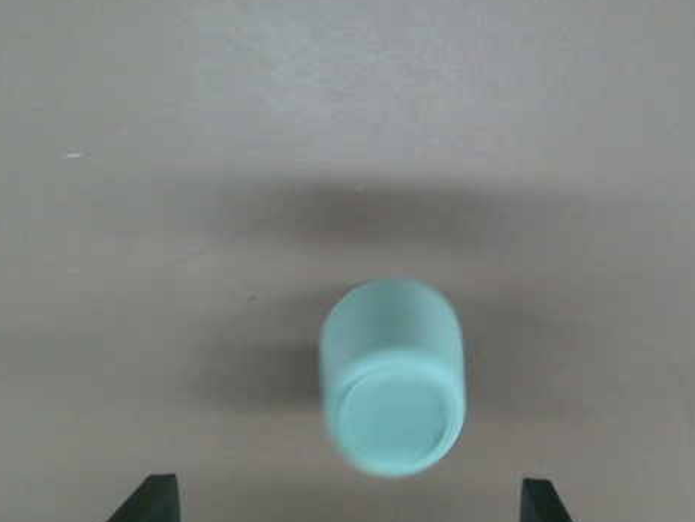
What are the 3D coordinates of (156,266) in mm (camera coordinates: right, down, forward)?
(-97, 3, 305)

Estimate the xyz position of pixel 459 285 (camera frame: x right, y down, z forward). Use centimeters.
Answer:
(5.8, 1.3, 29.9)

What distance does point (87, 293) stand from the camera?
1.017ft

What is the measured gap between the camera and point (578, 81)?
275 millimetres

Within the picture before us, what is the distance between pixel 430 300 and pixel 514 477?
0.120m

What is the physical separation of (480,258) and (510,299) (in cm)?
2.7

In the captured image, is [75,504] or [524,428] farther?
[75,504]

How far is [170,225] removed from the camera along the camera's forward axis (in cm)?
30.1

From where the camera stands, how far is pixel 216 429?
0.322 m

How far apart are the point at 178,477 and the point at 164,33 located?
23.4 cm

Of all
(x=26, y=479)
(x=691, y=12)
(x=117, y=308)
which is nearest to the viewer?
(x=691, y=12)

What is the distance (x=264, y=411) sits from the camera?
0.319 metres

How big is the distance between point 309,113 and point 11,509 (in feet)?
0.917

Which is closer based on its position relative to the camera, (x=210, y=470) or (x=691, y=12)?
(x=691, y=12)

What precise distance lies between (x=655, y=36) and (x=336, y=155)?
0.538 feet

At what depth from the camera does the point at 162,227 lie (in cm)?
30.1

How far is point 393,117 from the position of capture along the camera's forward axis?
0.284 metres

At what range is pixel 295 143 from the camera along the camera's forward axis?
0.948ft

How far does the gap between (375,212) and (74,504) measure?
0.785ft

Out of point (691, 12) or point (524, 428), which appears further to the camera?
point (524, 428)

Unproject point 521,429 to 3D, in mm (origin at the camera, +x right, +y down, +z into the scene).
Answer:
(97, 94, 313)

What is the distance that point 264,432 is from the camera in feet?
1.055

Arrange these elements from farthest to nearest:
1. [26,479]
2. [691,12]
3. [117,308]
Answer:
1. [26,479]
2. [117,308]
3. [691,12]
